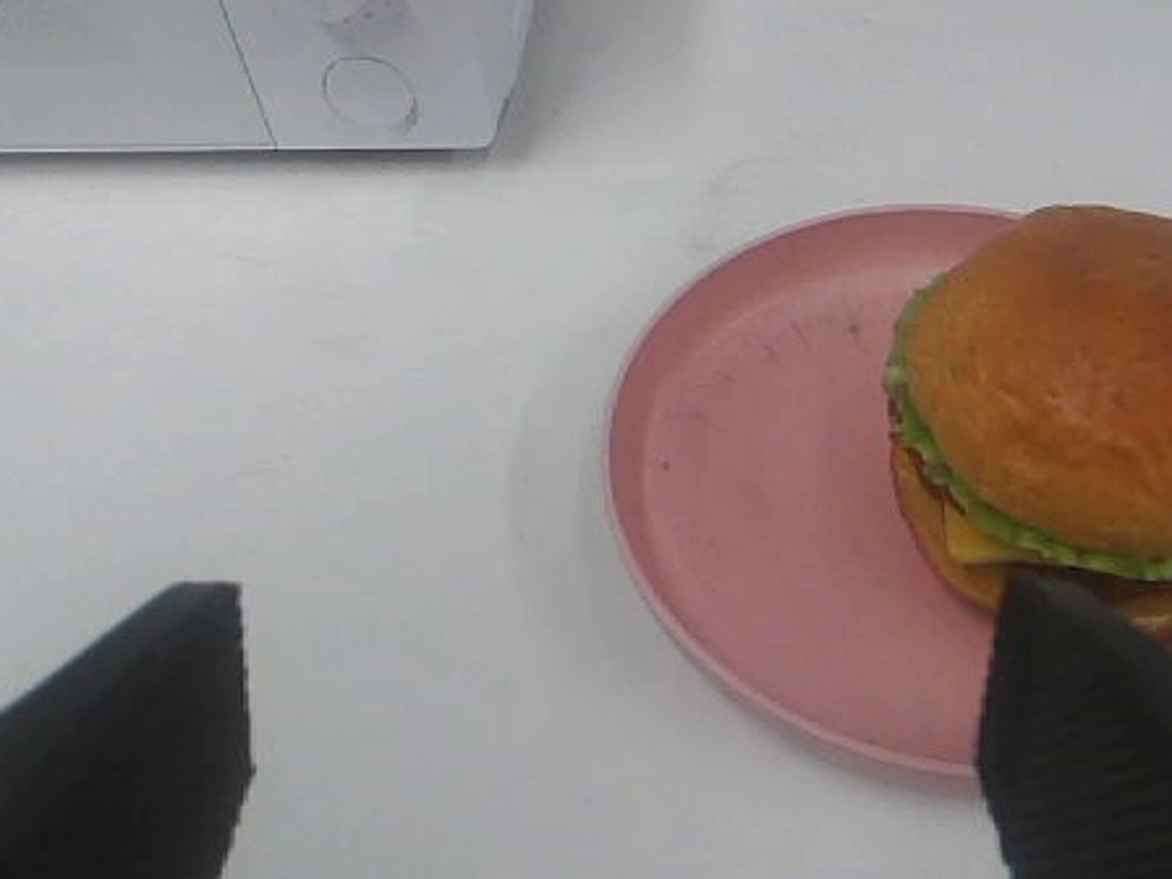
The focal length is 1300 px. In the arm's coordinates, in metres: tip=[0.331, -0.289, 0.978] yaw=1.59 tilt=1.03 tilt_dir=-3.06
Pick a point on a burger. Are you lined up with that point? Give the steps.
Burger: at (1105, 401)
Spot straight below the gripper: below the picture
Offset right in the picture ~ 0.110 m
Offset up in the picture ~ 0.133 m
Picture right, in the arm's axes = (cos(yaw), sin(yaw)) = (cos(1.59), sin(1.59)) = (-0.019, 1.000)
Picture up, in the arm's axes = (-sin(yaw), cos(yaw)) = (-1.000, -0.019)
Move = offset right * picture right + offset up * picture up = 0.110 * (-0.019, 1.000) + 0.133 * (-1.000, -0.019) = (-0.135, 0.107) m
Target = tip + move = (0.331, -0.289) + (-0.135, 0.107) = (0.196, -0.182) m
Distance to move = sqrt((-0.135)**2 + 0.107**2) = 0.172 m
Lined up (within 0.02 m)? 0.172 >= 0.02, so no
